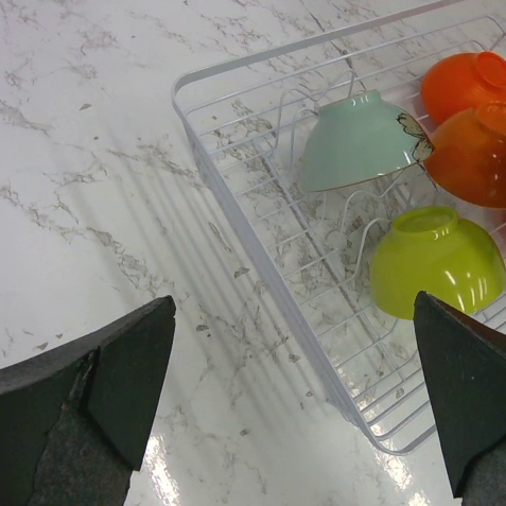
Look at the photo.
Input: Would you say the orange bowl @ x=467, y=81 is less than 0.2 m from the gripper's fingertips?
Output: No.
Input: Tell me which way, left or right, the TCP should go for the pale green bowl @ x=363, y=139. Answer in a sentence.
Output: To line up with the pale green bowl @ x=363, y=139, the gripper must shift right.
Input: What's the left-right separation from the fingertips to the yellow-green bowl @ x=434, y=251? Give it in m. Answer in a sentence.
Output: The sideways correction needed to align the end effector with the yellow-green bowl @ x=434, y=251 is 0.104 m to the right.
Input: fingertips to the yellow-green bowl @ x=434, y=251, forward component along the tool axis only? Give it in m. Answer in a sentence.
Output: The remaining forward travel before the fingers are even with the yellow-green bowl @ x=434, y=251 is 0.117 m.
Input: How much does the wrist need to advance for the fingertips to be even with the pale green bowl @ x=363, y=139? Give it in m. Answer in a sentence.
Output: Along the gripper's pointing direction, the pale green bowl @ x=363, y=139 lies ahead of the fingertips by 0.193 m.
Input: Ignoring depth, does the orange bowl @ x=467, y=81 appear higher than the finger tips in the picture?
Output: Yes.
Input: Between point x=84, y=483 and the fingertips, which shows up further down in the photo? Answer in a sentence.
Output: Point x=84, y=483 is further down in the photo.
